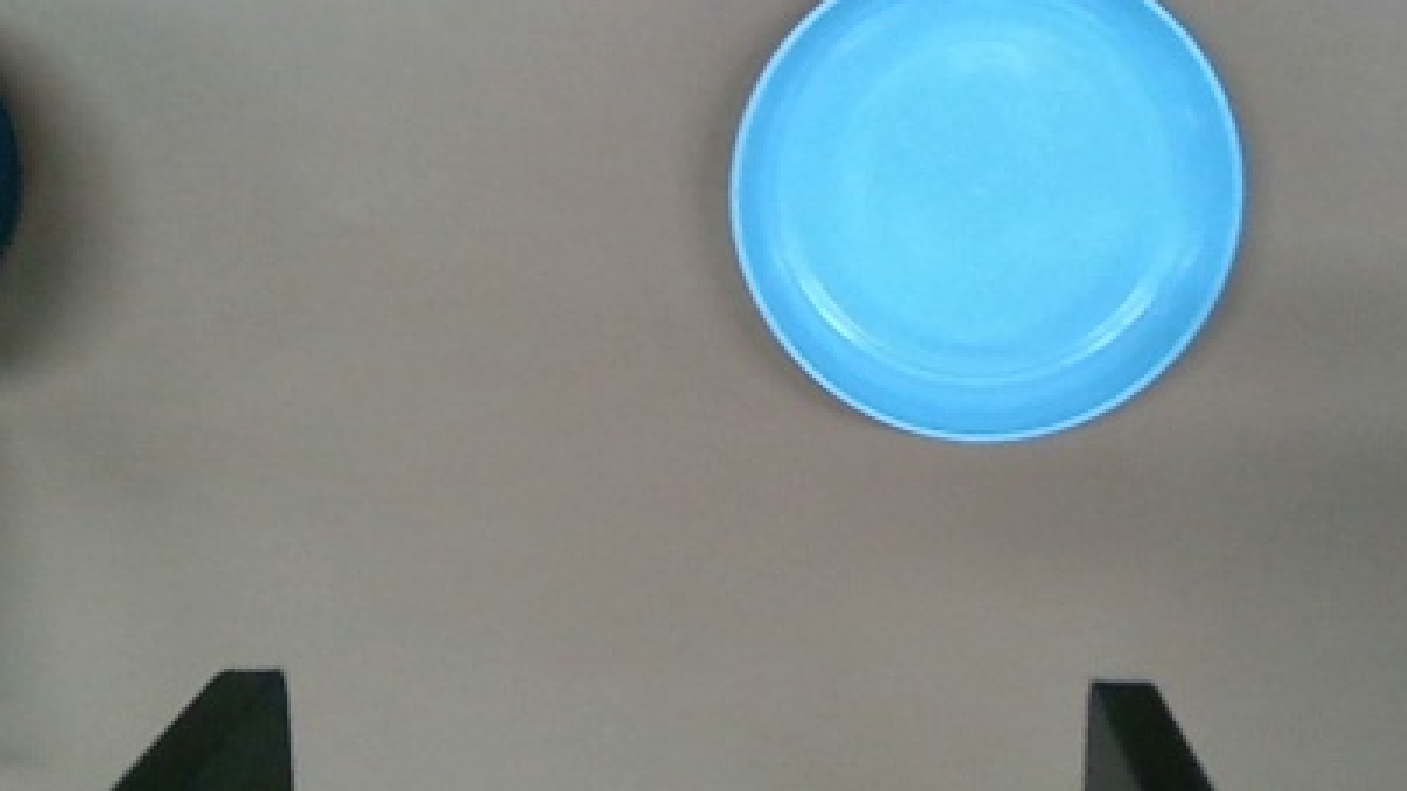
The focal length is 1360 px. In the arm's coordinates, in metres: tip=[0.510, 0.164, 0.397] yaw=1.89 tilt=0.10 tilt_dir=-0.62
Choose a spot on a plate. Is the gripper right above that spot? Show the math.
Plate: pixel (985, 152)
Where the gripper would land: (831, 191)
Offset right in the picture ~ 0.061 m
Offset up in the picture ~ 0.017 m
Picture right, in the arm's axes = (cos(yaw), sin(yaw)) = (cos(1.89), sin(1.89)) = (-0.314, 0.949)
Picture up, in the arm's axes = (-sin(yaw), cos(yaw)) = (-0.949, -0.314)
Move = offset right * picture right + offset up * picture up = 0.061 * (-0.314, 0.949) + 0.017 * (-0.949, -0.314) = (-0.035, 0.053) m
New position = tip + move = (0.510, 0.164) + (-0.035, 0.053) = (0.475, 0.217) m
Length of the move = sqrt((-0.035)**2 + 0.053**2) = 0.064 m
Lined up (within 0.02 m)? 0.064 >= 0.02, so no
